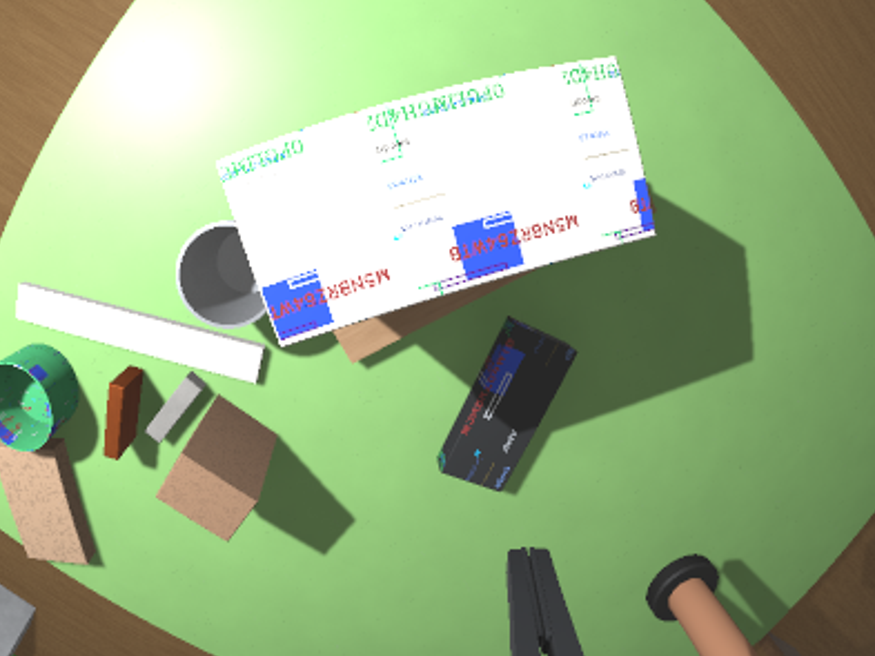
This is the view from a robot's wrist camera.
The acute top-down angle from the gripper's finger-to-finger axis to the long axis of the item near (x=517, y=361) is 65°.
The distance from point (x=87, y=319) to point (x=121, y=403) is 7.7 centimeters.
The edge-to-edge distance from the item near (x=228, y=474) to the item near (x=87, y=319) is 2.1 centimeters.
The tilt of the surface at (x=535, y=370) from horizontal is 0°.
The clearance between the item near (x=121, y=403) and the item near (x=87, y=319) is 1.7 centimeters.
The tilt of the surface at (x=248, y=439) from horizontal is 90°.
